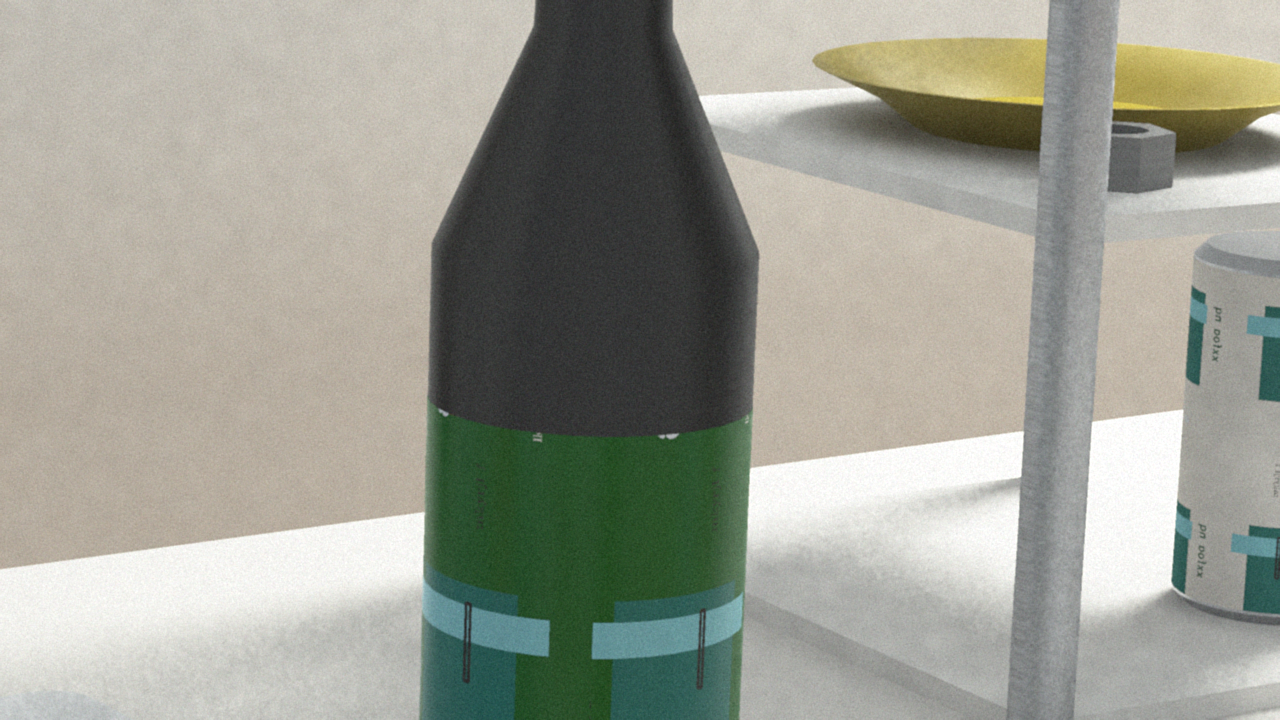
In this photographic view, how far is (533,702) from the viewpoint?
835 millimetres

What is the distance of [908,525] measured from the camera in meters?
1.323

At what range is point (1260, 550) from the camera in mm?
1205

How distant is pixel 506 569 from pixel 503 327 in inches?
2.19

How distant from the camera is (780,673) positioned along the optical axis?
1167mm

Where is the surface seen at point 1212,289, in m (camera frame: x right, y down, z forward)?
(0.187, -0.023, 1.202)

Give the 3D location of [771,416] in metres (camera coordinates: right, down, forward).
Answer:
(0.062, 0.027, 1.724)

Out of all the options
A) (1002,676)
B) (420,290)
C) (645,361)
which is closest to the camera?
(645,361)

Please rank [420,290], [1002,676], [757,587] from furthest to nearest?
1. [420,290]
2. [757,587]
3. [1002,676]

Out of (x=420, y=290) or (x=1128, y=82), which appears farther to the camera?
(x=420, y=290)

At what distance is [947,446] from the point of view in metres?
1.480

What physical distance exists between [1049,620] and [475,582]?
0.961 ft

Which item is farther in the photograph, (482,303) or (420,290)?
(420,290)

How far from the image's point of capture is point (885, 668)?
1.164 meters

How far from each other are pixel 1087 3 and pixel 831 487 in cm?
39.6

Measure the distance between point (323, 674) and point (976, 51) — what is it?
34.1 cm

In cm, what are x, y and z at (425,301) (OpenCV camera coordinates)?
(-9.3, -2.5, 160.0)

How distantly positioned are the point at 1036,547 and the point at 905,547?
0.215 metres

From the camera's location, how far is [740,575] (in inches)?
33.68

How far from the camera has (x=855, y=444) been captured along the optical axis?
1.757m

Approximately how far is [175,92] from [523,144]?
707 millimetres

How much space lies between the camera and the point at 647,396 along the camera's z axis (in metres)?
0.821
